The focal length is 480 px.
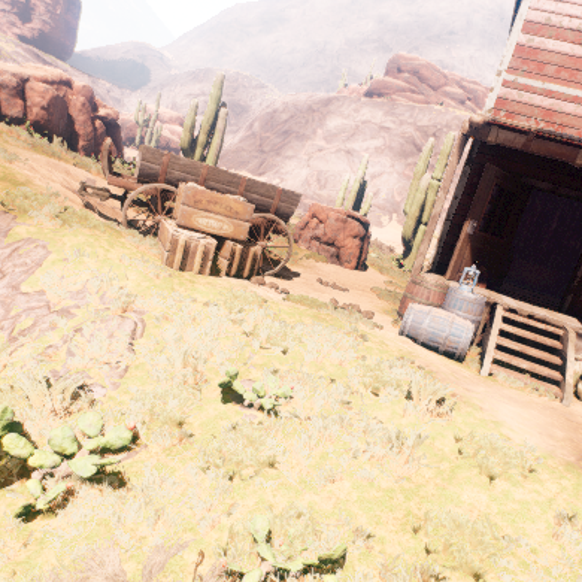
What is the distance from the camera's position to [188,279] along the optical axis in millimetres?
6663

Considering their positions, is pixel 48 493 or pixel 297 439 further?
pixel 297 439

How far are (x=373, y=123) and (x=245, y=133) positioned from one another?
18.1 metres

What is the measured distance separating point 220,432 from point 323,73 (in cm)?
8407

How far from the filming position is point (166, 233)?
276 inches

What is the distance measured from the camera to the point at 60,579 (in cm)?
269

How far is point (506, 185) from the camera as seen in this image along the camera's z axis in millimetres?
8970

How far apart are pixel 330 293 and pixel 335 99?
1794 inches

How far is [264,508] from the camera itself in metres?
3.51

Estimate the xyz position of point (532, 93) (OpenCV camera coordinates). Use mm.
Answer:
(4751, -3853, 9355)

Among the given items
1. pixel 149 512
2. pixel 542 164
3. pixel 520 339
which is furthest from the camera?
pixel 542 164

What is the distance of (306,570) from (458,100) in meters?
54.7

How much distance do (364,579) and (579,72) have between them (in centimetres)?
992

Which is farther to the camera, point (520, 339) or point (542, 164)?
point (542, 164)

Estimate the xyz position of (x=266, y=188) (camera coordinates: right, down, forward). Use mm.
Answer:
(-401, -1768, 8596)

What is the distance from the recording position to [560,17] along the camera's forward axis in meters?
9.11

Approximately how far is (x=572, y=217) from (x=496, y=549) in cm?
1590

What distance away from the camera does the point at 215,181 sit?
831cm

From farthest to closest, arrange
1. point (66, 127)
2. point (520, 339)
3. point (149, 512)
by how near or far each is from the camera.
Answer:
point (66, 127)
point (520, 339)
point (149, 512)

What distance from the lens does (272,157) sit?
4769cm

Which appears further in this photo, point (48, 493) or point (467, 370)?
point (467, 370)

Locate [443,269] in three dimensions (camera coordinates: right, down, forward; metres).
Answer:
(3.34, -0.45, 10.18)

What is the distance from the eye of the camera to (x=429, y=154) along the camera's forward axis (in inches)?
656
